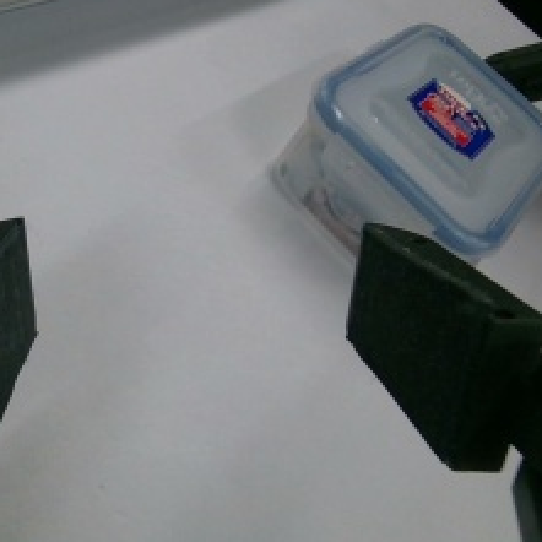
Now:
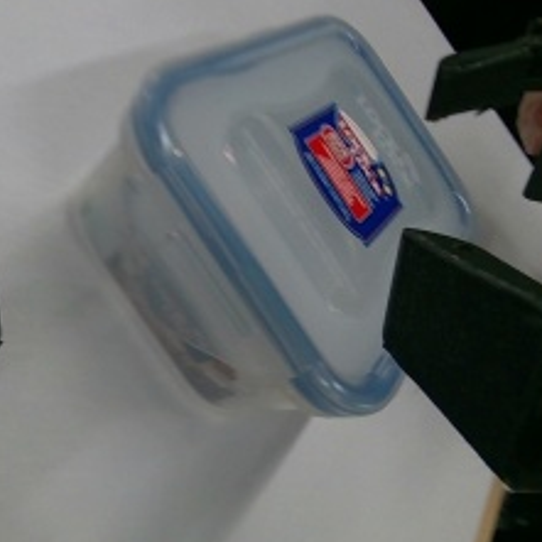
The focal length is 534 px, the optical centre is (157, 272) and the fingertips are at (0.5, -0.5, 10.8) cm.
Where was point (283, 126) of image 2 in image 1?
[402, 97]
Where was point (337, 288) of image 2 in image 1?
[454, 183]
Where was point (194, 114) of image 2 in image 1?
[350, 98]
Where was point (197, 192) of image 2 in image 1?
[362, 138]
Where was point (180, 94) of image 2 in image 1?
[340, 89]
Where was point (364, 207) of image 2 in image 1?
[465, 138]
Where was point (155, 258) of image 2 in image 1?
[339, 183]
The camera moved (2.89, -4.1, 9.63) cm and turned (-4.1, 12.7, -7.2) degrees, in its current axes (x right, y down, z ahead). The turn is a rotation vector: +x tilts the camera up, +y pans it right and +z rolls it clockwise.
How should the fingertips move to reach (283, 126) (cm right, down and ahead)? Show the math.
Same point in image 1: (402, 97)
Lens distortion: small
With the camera's turn undone = (402, 97) rotated by (4.1, -12.7, 7.2) degrees = (295, 92)
Shift in y = 92 − 126 = -34 px
Pixels from centre = 92 − 272 = -180 px
Depth = (focal length × move down − pixels from centre × move ahead) ÷ shift = (534 × (-4.1) − (-180) × 9.63) ÷ (-34) = (-2189.4 − (-1733.4)) ÷ (-34) = -456 ÷ (-34) = 13.4 cm
Right of the camera = (x − centre x) × depth ÷ focal length = (283 − 157) × 13.4 ÷ 534 = 3.2 cm
Down from the camera = (y − centre y) × depth ÷ focal length = (126 − 272) × 13.4 ÷ 534 = -3.7 cm
Offset = (right, down, depth) − fingertips = (3.2, -3.7, 13.4) − (0.5, -0.5, 10.8) = (2.7, -3.2, 2.6) cm
Is that point where the fingertips would close? no
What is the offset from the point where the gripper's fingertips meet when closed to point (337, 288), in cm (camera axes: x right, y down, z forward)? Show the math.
Same point in image 1: (454, 183)
Lens distortion: small
With the camera's turn undone = (454, 183) rotated by (4.1, -12.7, 7.2) degrees = (327, 181)
Shift in y = 181 − 288 = -107 px
Pixels from centre = 181 − 272 = -91 px
Depth = (focal length × move down − pixels from centre × move ahead) ÷ shift = (534 × (-4.1) − (-91) × 9.63) ÷ (-107) = (-2189.4 − (-876.33)) ÷ (-107) = -1313.07 ÷ (-107) = 12.3 cm
Right of the camera = (x − centre x) × depth ÷ focal length = (337 − 157) × 12.3 ÷ 534 = 4.1 cm
Down from the camera = (y − centre y) × depth ÷ focal length = (288 − 272) × 12.3 ÷ 534 = 0.4 cm
Offset = (right, down, depth) − fingertips = (4.1, 0.4, 12.3) − (0.5, -0.5, 10.8) = (3.6, 0.9, 1.5) cm
Is that point where the fingertips would close? maybe
